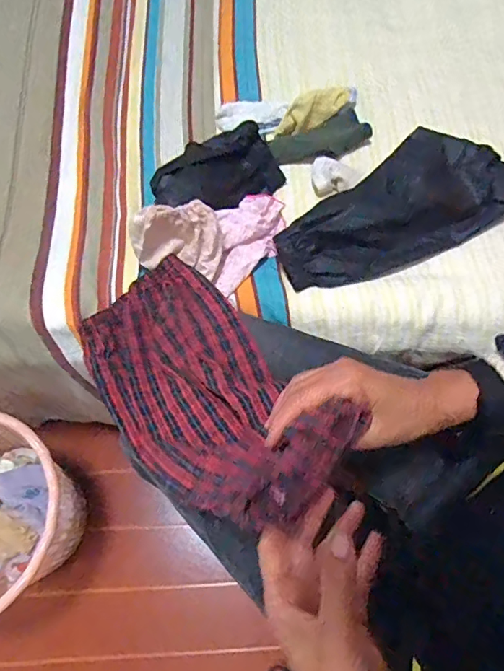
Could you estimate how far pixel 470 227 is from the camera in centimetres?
58.8

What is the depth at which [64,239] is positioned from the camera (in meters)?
0.60

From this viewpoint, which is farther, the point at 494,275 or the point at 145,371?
the point at 494,275

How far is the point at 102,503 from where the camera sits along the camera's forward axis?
33.60 inches

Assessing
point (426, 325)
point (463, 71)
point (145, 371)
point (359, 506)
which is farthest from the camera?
point (463, 71)

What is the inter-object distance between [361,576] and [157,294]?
34.5cm

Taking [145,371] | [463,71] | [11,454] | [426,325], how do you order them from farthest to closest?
[11,454] > [463,71] > [426,325] > [145,371]

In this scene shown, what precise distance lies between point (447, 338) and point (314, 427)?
326 mm

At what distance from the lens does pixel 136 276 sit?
1.886 ft

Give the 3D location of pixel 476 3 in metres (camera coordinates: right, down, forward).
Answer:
(0.356, -0.527, 0.757)

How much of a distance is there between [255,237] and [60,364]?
0.29m

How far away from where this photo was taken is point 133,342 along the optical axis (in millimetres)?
519

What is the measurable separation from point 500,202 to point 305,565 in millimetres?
492

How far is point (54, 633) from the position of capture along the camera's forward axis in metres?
0.80

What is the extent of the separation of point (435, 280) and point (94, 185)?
0.46m

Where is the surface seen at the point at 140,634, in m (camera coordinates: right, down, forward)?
(-0.191, 0.512, 0.816)

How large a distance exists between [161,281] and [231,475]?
269 millimetres

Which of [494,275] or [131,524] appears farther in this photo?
[131,524]

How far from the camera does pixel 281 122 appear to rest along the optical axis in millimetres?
637

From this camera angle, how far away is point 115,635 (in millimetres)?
812

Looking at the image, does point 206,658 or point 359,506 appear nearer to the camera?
point 359,506

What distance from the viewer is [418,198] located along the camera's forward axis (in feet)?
1.88

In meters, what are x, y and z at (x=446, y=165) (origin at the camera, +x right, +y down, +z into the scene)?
(0.238, -0.208, 0.582)
